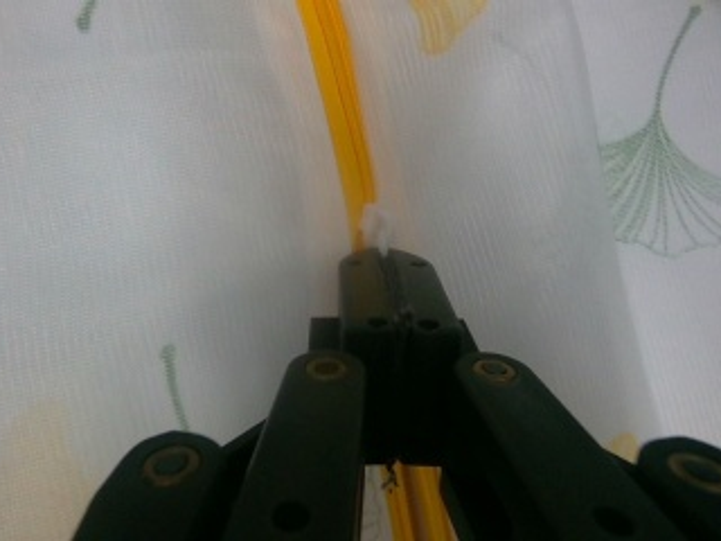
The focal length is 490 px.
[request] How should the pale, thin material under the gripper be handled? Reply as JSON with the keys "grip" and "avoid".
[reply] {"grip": "gentle", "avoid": "snagging or pulling hard on the thin material"}
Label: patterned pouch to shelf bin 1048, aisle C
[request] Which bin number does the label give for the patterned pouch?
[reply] The label gives bin 1048 for the pouch.
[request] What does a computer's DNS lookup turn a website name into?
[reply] An IP address
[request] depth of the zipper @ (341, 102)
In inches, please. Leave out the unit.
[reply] 4.2
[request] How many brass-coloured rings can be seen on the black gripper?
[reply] Four rings
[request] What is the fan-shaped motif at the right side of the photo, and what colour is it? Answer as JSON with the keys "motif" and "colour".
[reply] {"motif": "leaf", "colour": "green"}
